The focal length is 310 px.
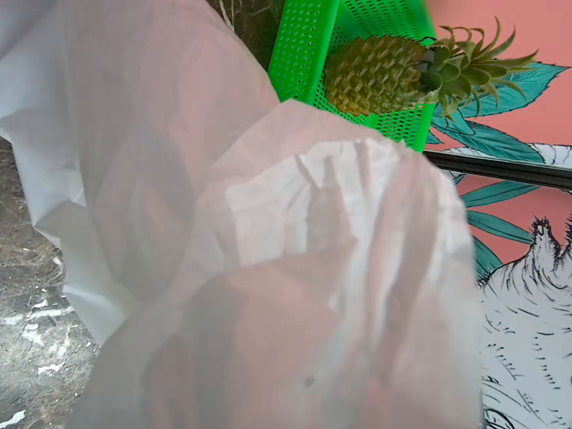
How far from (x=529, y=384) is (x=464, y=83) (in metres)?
0.581

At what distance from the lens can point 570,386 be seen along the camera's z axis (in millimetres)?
625

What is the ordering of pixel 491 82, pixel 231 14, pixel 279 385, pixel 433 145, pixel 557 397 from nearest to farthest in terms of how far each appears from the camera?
pixel 279 385, pixel 231 14, pixel 491 82, pixel 557 397, pixel 433 145

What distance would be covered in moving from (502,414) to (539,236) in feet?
1.130

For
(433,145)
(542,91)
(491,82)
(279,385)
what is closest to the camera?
(279,385)

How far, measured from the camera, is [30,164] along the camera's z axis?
0.620ft

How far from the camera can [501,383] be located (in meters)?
0.669

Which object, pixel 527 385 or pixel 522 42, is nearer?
pixel 522 42

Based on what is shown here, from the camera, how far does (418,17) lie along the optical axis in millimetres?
453

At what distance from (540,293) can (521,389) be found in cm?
17.8

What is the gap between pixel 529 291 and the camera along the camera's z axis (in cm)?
69.6

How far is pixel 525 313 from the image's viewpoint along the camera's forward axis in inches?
27.04

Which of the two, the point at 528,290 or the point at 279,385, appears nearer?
the point at 279,385

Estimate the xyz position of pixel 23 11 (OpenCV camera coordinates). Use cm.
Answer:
(-16.2, -11.7, 16.9)

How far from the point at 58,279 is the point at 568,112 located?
2.578 ft

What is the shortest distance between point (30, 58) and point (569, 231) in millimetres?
917

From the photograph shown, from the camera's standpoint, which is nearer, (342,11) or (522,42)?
(342,11)

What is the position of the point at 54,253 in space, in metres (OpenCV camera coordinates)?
(-0.180, 0.028, 0.227)

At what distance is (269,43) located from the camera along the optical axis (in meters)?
0.350

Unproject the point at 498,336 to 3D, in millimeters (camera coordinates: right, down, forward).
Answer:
(430, 230, 694)

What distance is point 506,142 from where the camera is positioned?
27.86 inches

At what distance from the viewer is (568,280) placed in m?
0.674
